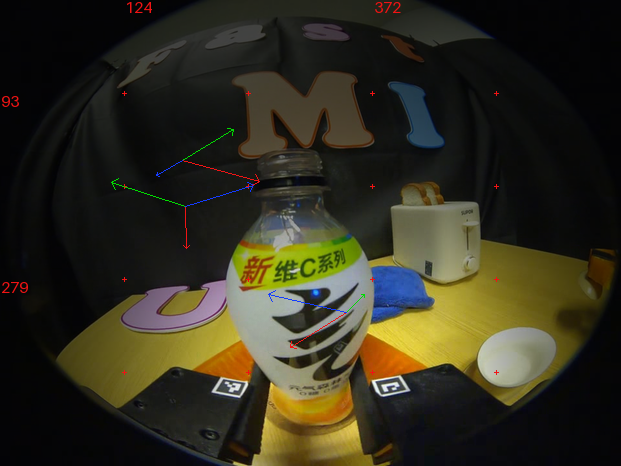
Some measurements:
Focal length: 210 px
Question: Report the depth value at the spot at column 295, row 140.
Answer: approx. 52.4 centimetres

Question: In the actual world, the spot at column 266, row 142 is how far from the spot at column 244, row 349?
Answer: approx. 54.9 centimetres

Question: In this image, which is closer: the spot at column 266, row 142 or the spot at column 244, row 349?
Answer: the spot at column 244, row 349

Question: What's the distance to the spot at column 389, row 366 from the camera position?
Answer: approx. 7.9 centimetres

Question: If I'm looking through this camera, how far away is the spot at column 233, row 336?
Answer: approx. 28.9 centimetres

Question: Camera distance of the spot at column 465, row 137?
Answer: approx. 60.1 centimetres

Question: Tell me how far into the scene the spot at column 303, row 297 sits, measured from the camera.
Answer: approx. 6.9 centimetres

